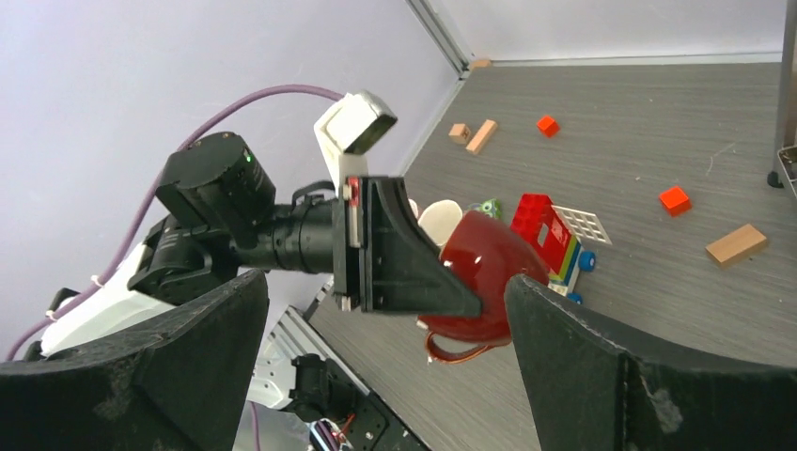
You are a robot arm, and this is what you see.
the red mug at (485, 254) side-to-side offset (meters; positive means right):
0.070
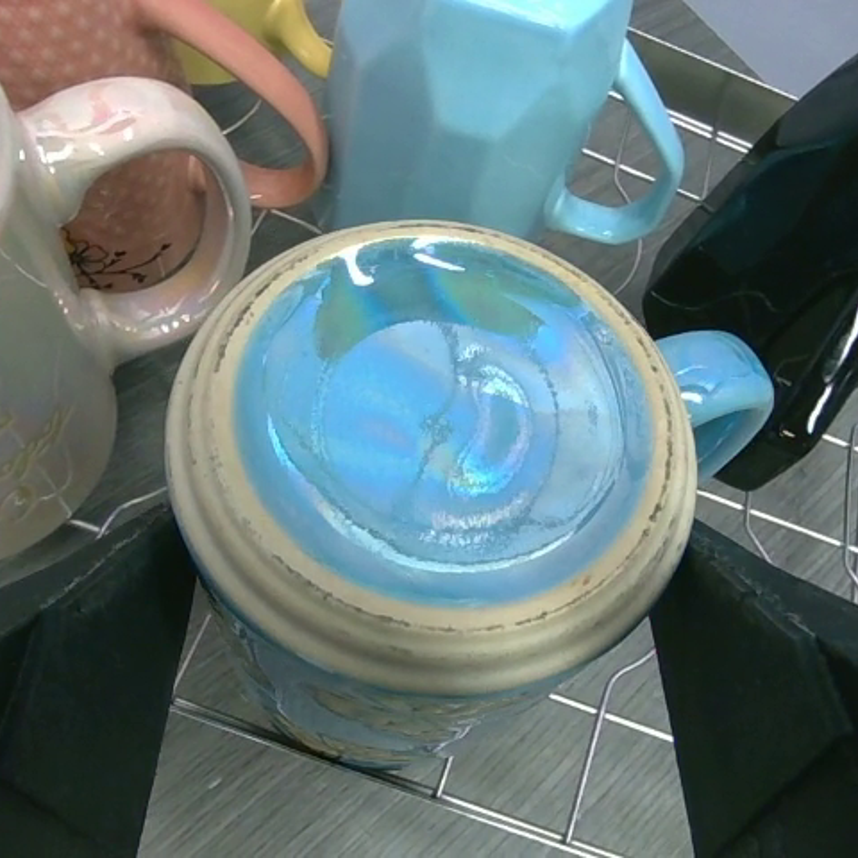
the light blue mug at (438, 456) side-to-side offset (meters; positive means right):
0.004
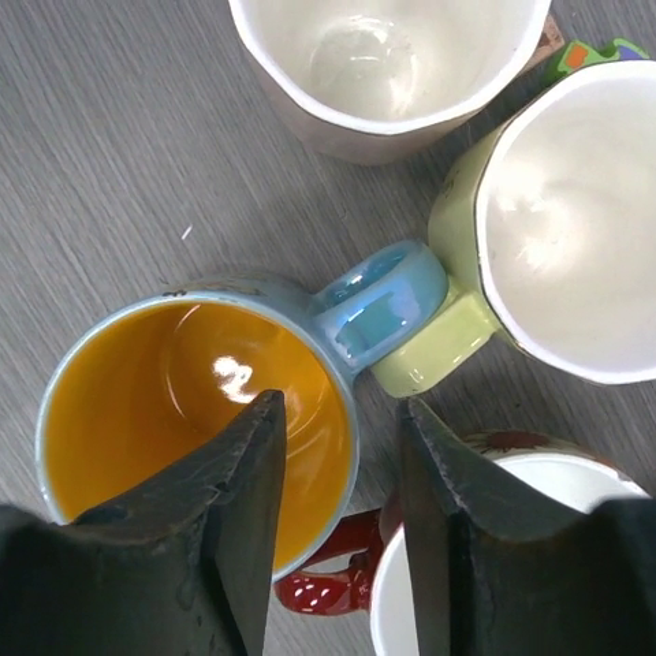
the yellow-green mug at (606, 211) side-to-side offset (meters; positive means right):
0.102
